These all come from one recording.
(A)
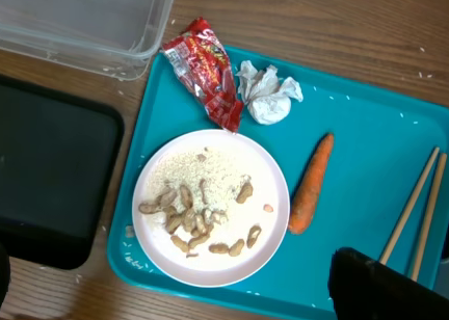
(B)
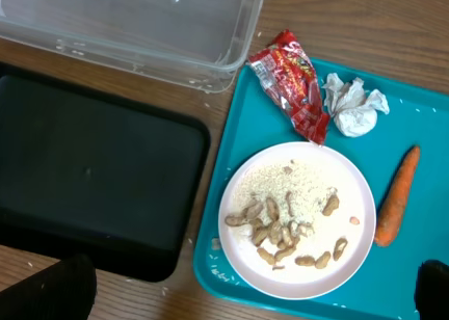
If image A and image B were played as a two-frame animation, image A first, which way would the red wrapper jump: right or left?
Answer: Right.
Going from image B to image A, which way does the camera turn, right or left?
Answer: Right.
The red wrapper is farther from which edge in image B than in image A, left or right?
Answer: Left.
